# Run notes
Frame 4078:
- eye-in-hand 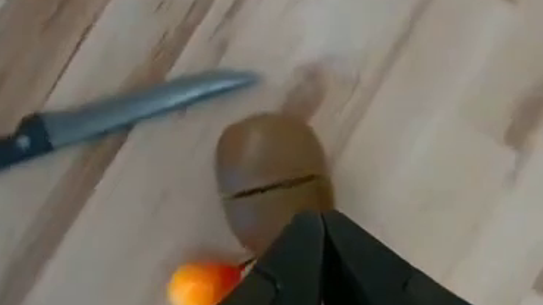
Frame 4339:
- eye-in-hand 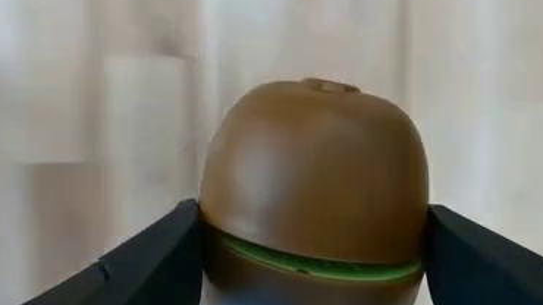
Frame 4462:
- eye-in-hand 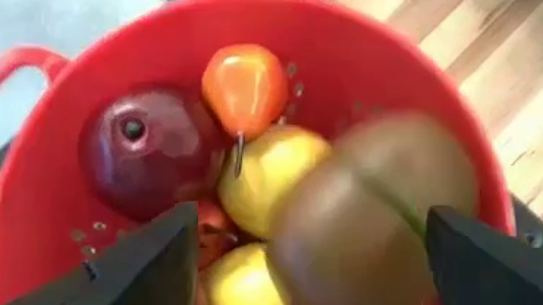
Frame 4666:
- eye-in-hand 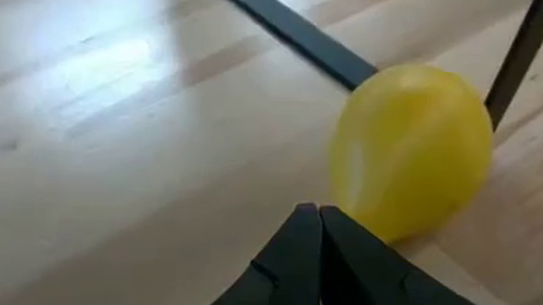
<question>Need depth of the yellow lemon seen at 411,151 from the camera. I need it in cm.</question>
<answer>Around 11.7 centimeters.</answer>
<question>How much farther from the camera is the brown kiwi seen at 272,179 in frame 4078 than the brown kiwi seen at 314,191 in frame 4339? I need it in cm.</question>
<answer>10.6 centimeters.</answer>
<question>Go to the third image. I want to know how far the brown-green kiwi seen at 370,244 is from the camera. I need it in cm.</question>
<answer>Around 12.9 centimeters.</answer>
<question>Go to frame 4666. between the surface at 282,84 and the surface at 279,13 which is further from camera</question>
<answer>The surface at 279,13.</answer>
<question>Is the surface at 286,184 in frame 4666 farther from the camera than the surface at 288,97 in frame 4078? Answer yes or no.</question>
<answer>No.</answer>
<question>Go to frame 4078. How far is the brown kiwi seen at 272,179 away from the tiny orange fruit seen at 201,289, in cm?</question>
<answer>Around 6.4 centimeters.</answer>
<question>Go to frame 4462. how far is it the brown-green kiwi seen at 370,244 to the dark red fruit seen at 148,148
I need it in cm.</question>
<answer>Around 7.0 centimeters.</answer>
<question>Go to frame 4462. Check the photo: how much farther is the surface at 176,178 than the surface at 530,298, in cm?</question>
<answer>Around 8.0 centimeters.</answer>
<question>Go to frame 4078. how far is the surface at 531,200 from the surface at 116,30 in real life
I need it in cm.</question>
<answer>Around 23.5 centimeters.</answer>
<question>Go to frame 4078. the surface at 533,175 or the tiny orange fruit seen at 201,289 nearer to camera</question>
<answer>The tiny orange fruit seen at 201,289.</answer>
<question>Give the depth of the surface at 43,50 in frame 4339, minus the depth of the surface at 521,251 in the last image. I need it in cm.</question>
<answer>7.9 centimeters.</answer>
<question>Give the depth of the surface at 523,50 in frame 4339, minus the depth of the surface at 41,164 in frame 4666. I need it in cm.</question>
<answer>5.5 centimeters.</answer>
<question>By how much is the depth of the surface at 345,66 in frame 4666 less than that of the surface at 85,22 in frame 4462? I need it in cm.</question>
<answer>116.6 centimeters.</answer>
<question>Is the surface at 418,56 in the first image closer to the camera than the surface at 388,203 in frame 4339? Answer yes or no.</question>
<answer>No.</answer>
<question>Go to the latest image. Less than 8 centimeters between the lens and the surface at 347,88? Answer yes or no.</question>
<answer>No.</answer>
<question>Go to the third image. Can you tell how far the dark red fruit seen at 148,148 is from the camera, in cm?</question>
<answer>Around 14.4 centimeters.</answer>
